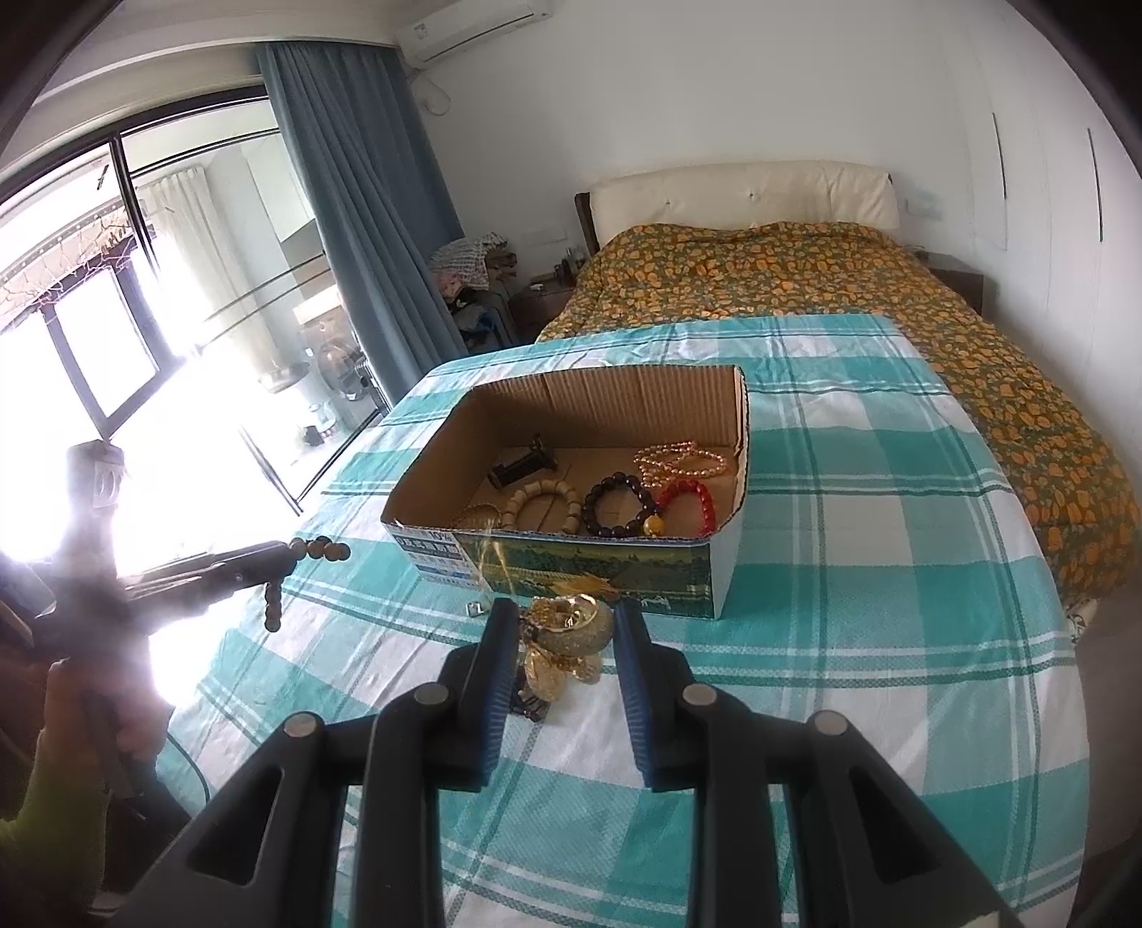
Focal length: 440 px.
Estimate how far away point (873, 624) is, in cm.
23.8
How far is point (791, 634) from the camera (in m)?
0.260
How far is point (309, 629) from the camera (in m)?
0.397
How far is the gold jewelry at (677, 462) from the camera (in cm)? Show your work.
True size ≈ 8.2 cm
Opposite edges: (638, 469), (721, 455)
Size in pixels = √((721 − 638)² + (469 − 455)²) = 84 px
Depth = focal length × true size / size in pixels = 440 × 8.2 / 84 = 43.0 cm
